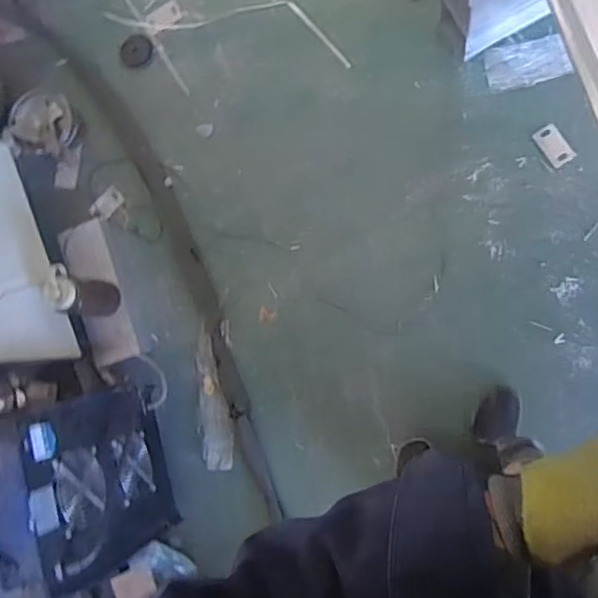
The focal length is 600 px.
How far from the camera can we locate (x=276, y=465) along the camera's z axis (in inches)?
53.13

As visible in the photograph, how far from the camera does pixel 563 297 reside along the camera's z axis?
1275mm

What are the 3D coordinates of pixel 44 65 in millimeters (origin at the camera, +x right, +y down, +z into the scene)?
(-582, -537, 1407)

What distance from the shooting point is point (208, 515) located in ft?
4.533

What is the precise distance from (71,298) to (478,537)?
1046 millimetres

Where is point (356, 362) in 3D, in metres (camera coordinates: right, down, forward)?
(0.131, 0.144, 1.359)

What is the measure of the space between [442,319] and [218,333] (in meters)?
0.512

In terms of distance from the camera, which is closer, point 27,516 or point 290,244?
point 27,516

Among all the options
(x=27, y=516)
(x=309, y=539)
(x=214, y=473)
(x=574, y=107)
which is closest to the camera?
(x=309, y=539)

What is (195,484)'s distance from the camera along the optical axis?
138.9 cm

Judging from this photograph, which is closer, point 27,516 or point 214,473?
point 27,516

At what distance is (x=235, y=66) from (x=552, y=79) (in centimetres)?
71.2

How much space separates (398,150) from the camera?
4.427ft

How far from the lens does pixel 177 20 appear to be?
1.430 meters

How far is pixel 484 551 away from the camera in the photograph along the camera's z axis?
15.03 inches

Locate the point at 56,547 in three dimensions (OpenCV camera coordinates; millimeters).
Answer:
(-378, 388, 965)

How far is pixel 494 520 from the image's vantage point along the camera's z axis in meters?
0.379

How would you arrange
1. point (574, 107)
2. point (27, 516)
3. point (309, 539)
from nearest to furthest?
point (309, 539) → point (27, 516) → point (574, 107)

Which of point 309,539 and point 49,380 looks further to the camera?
point 49,380

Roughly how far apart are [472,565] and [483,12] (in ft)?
3.536

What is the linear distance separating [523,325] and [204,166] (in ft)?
2.666

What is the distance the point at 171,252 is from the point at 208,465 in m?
0.498

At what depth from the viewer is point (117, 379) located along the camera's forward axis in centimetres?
141.6
